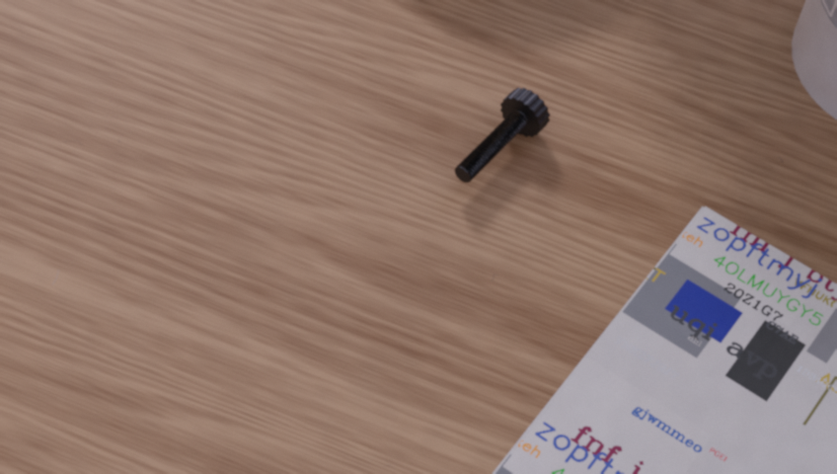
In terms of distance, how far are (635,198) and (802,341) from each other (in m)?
0.091

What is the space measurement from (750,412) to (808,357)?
0.034 metres

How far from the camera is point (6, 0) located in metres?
0.722

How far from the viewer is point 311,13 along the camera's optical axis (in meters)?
0.734

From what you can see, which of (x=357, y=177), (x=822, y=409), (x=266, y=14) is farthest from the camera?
(x=266, y=14)

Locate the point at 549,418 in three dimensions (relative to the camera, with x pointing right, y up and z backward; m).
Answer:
(0.045, -0.062, -0.614)

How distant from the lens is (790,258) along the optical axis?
663mm

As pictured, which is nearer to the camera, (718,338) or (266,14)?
(718,338)

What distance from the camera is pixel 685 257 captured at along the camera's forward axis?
0.659 metres

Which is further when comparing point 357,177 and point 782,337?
point 357,177

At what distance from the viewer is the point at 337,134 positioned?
0.698m

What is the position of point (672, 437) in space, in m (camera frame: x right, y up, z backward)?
(0.088, -0.069, -0.614)

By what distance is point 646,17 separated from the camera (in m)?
0.749

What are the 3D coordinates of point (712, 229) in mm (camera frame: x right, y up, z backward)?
(110, 3, -668)

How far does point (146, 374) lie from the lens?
24.70 inches

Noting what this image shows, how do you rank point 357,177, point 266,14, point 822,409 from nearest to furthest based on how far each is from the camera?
point 822,409 → point 357,177 → point 266,14

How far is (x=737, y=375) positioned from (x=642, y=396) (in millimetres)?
37

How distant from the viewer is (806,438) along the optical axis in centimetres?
61.9

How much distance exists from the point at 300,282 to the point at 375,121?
8.3cm

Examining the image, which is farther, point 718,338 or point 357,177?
point 357,177

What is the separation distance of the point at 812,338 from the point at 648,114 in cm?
12.4

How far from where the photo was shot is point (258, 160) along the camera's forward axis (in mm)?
687

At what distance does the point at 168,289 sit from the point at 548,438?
150 mm
